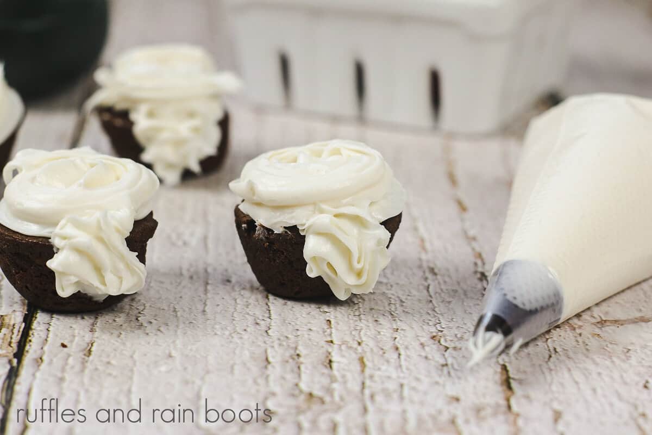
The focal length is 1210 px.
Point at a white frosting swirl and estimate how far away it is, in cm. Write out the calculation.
Location: (328, 207)
Edge pixels: (260, 155), (389, 258)
Span in the image = √((389 - 260)² + (258 - 155)²) = 165 px
Actual span ≈ 4.4 cm
Depth = focal length · actual span / span in the image = 1210 · 4.4 / 165 = 32.3 cm
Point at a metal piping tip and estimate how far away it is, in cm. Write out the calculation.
Location: (516, 308)
Edge pixels: (469, 366), (547, 269)
Span in the image = √((547 - 469)² + (366 - 269)²) = 124 px
Actual span ≈ 3.1 cm
Depth = focal length · actual span / span in the image = 1210 · 3.1 / 124 = 30.2 cm
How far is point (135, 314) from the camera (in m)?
0.33
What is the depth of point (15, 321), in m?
0.33
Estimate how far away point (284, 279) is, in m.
0.34
